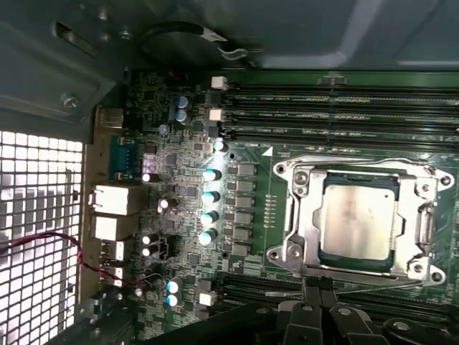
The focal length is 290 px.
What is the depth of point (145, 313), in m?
0.204
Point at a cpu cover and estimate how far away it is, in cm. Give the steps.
Location: (310, 216)
Opposite edges: (353, 282), (365, 159)
Size in pixels = sqrt((365 - 353)^2 + (282 - 159)^2) = 124 px
Physical size: about 7.5 cm
Depth = focal length * physical size / size in pixels = 290 * 7.5 / 124 = 17.5 cm
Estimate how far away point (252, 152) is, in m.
0.185
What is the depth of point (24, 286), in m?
0.137
